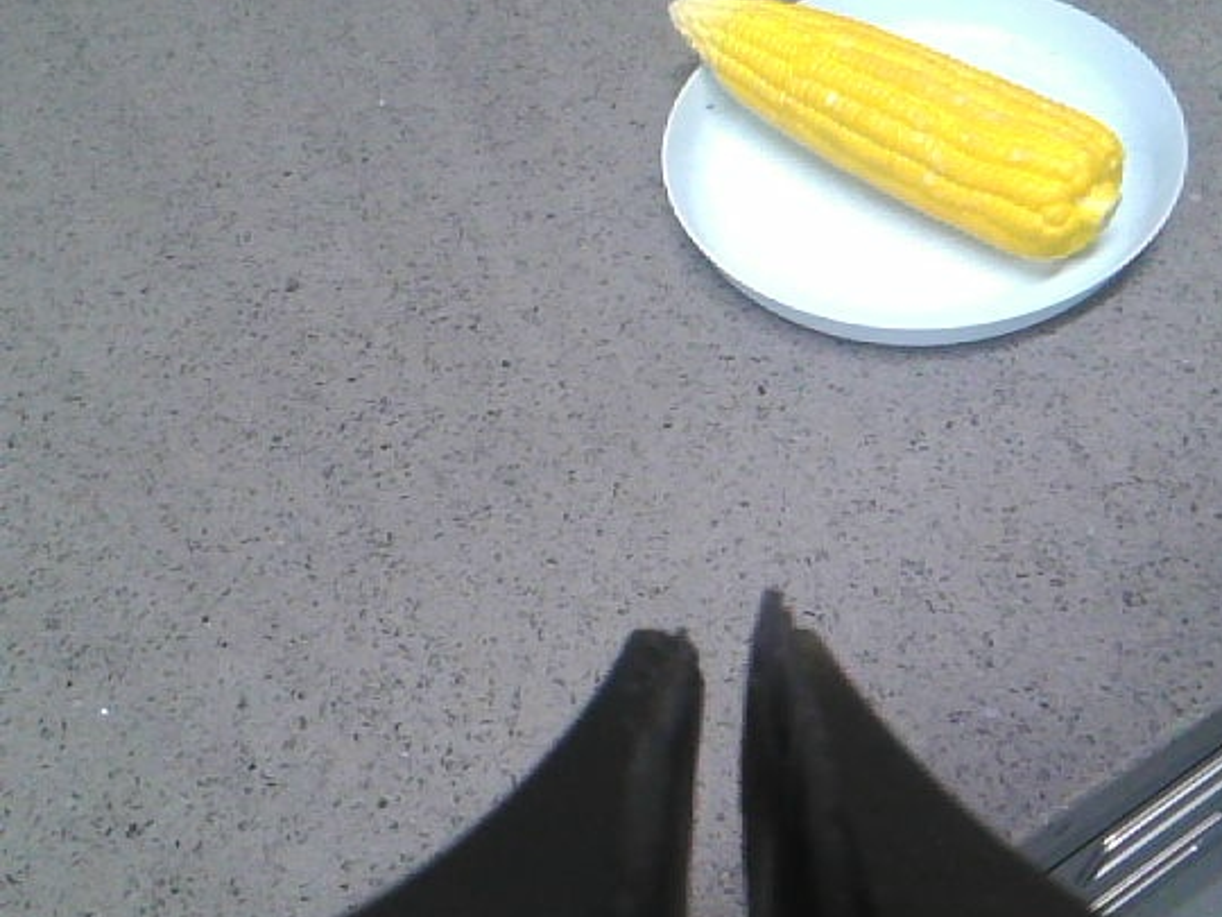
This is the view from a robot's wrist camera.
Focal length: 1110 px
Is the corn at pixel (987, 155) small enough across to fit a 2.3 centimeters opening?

Nope

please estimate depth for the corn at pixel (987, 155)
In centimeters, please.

35.4 centimeters

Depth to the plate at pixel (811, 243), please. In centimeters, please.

39.3 centimeters

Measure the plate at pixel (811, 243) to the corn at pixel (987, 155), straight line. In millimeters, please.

69 millimeters

